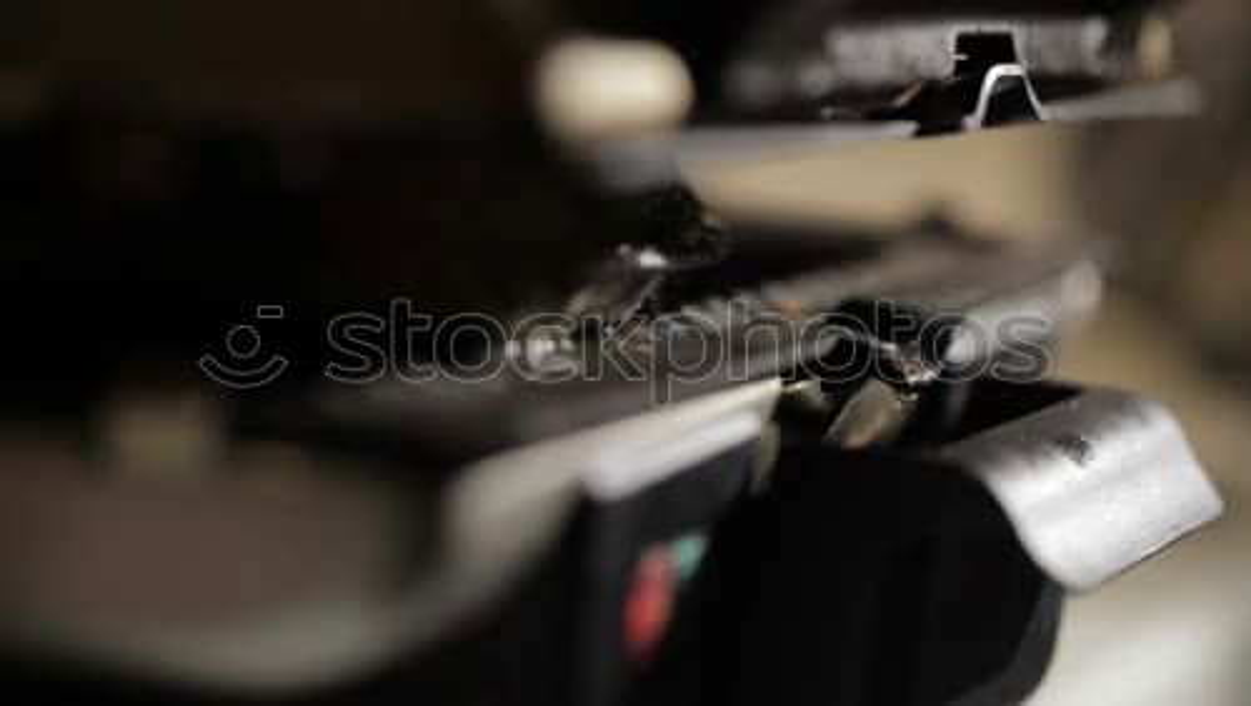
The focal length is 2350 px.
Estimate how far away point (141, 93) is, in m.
0.303
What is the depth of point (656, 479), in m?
0.271
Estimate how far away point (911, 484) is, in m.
0.286
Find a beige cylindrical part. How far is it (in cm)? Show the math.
Position in the image: (611, 88)
Opposite edges: (536, 91), (694, 88)
Size in pixels = sqrt((694 - 536)^2 + (91 - 88)^2) = 158 px
Real size ≈ 2.0 cm
Depth = focal length * real size / size in pixels = 2350 * 2.0 / 158 = 29.7 cm
